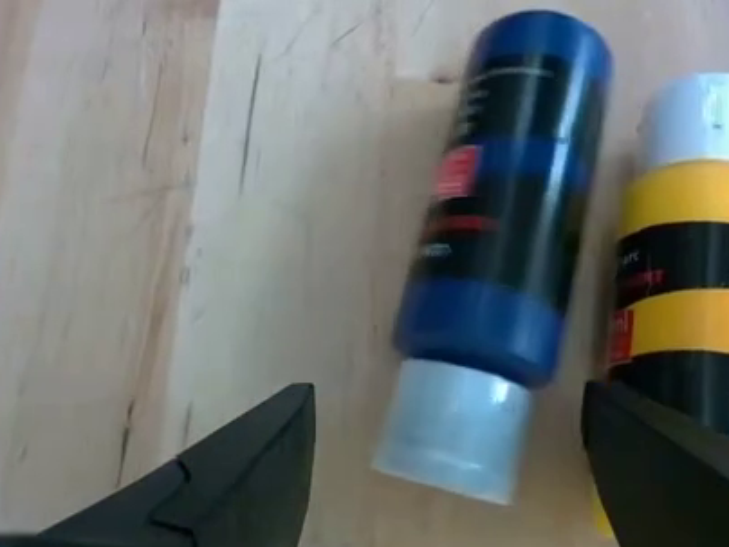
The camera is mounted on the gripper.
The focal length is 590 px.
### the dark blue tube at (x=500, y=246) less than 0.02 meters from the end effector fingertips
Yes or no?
No.

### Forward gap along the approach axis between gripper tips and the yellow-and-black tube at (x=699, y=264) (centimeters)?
Approximately 1.1 centimeters.

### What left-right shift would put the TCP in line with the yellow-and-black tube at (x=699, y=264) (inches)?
1.8 inches to the right.

